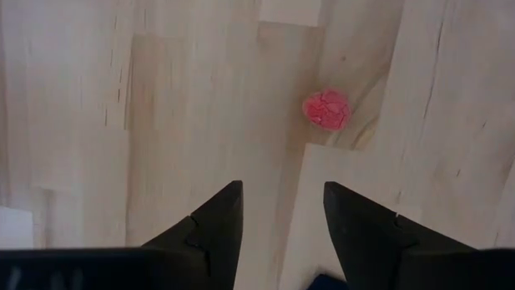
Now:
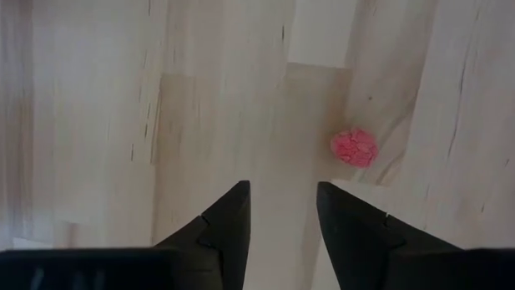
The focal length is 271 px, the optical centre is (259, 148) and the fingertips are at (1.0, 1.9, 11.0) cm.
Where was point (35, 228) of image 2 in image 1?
[13, 195]
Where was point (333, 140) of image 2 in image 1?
[304, 102]
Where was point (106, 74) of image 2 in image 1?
[77, 36]
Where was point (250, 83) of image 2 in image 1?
[222, 44]
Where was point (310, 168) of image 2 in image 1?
[284, 132]
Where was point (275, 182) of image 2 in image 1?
[248, 148]
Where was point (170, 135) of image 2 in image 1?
[143, 100]
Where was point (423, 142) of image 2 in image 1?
[398, 104]
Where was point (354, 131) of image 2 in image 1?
[324, 91]
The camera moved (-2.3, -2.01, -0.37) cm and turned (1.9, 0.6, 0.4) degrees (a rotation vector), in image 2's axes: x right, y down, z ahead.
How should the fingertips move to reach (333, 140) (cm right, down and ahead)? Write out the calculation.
In image 1: (304, 102)
Lens distortion: small
With the camera's turn undone = (304, 102) rotated by (-1.9, -0.6, -0.4) degrees = (301, 111)
Shift in x = 301 - 333 = -32 px
Pixels from centre = 301 - 259 = 42 px
Depth = (focal length · move right - pixels from centre · move ahead) / shift = (271 · (-2.3) - 42 · (-0.37)) / (-32) = (-623.3 - (-15.54)) / (-32) = -607.76 / (-32) = 19.0 cm
Right of the camera = (x - centre x) · depth / focal length = (333 - 259) · 19.0 / 271 = 5.2 cm
Down from the camera = (y - centre y) · depth / focal length = (140 - 148) · 19.0 / 271 = -0.6 cm
From the fingertips = (right, down, depth) - fingertips = (5.2, -0.6, 19.0) - (1.0, 1.9, 11.0) = (4.2, -2.5, 8.0) cm
Between the fingers? no
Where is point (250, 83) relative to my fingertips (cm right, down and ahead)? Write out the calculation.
In image 1: (222, 44)
Lens distortion: small
With the camera's turn undone = (222, 44) rotated by (-1.9, -0.6, -0.4) degrees = (219, 54)
Shift in x = 219 - 250 = -31 px
Pixels from centre = 219 - 259 = -40 px
Depth = (focal length · move right - pixels from centre · move ahead) / shift = (271 · (-2.3) - (-40) · (-0.37)) / (-31) = (-623.3 - 14.8) / (-31) = -638.1 / (-31) = 20.6 cm
Right of the camera = (x - centre x) · depth / focal length = (250 - 259) · 20.6 / 271 = -0.7 cm
Down from the camera = (y - centre y) · depth / focal length = (83 - 148) · 20.6 / 271 = -4.9 cm
From the fingertips = (right, down, depth) - fingertips = (-0.7, -4.9, 20.6) - (1.0, 1.9, 11.0) = (-1.7, -6.8, 9.6) cm
Between the fingers? no
